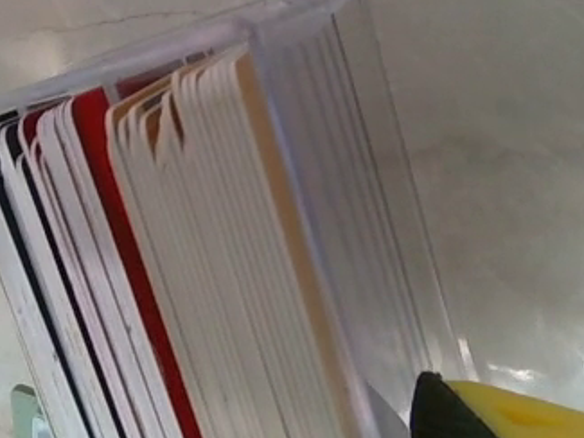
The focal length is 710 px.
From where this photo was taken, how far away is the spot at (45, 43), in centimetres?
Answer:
I'd say 19.1 cm.
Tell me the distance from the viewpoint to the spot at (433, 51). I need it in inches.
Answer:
Estimated at 5.2 in.
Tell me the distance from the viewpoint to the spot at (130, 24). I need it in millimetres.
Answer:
171 mm, roughly.
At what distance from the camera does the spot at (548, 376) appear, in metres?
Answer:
I'd estimate 0.149 m.
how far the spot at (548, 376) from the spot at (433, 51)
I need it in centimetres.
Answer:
~6.7 cm
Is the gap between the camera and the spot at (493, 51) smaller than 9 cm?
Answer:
no
